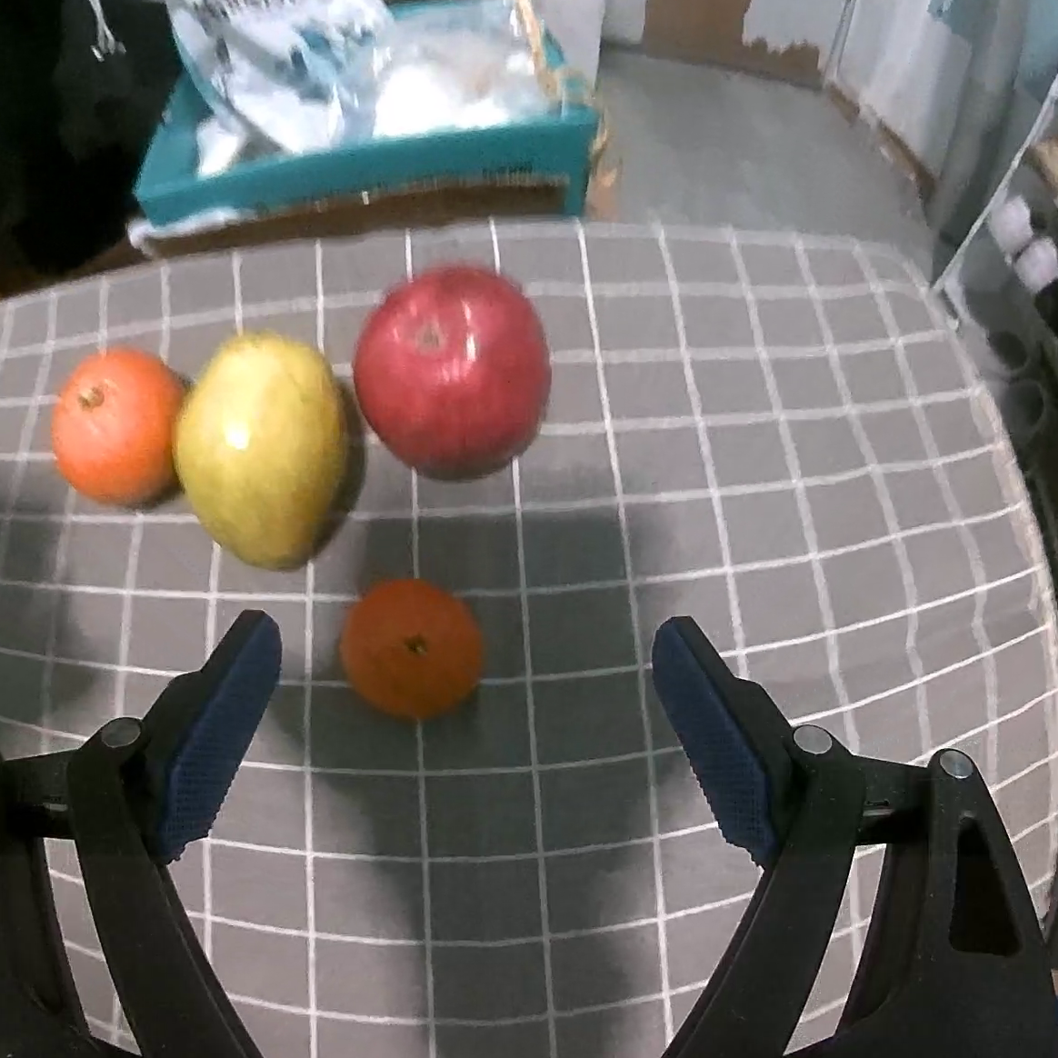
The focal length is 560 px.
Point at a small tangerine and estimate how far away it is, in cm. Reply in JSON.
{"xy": [412, 660], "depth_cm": 15.5}
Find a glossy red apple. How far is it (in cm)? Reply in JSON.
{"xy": [452, 369], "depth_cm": 17.2}
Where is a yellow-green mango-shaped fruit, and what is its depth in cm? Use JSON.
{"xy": [259, 448], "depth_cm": 16.5}
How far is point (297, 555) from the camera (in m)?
0.191
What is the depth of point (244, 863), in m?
0.156
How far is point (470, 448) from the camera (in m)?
0.187
